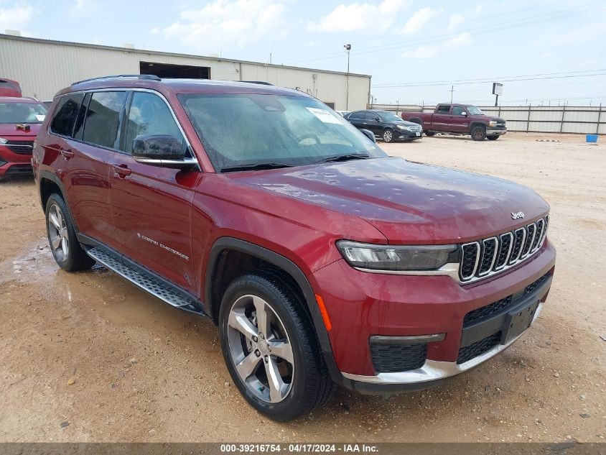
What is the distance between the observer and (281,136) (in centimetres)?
337

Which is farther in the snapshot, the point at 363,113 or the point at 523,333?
the point at 363,113

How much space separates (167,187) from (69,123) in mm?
2181

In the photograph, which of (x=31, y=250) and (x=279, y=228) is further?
(x=31, y=250)

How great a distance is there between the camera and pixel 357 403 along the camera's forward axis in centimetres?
288

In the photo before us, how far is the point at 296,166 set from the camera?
122 inches

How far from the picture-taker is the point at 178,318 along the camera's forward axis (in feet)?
13.0

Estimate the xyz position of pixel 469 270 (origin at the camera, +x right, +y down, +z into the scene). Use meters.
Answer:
(0.79, 0.20, 2.26)

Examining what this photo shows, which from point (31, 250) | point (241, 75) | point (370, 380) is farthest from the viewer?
point (241, 75)

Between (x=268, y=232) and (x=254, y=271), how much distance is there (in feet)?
1.01

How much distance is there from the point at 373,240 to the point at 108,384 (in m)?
2.04

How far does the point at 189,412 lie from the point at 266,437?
1.66ft

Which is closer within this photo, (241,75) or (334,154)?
(334,154)

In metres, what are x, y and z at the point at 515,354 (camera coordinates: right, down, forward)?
(1.52, 0.91, 3.42)

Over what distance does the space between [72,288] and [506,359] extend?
3881mm

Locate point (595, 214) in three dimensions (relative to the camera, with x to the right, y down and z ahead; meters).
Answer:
(4.62, -0.20, 7.52)

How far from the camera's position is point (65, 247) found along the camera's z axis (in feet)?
16.1

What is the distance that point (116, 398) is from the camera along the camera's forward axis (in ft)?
9.50

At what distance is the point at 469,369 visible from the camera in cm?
235

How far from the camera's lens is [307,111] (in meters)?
3.83

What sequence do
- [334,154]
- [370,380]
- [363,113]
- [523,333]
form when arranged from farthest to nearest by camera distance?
[363,113] > [334,154] > [523,333] > [370,380]

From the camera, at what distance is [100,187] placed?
155 inches

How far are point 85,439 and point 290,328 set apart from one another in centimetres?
128
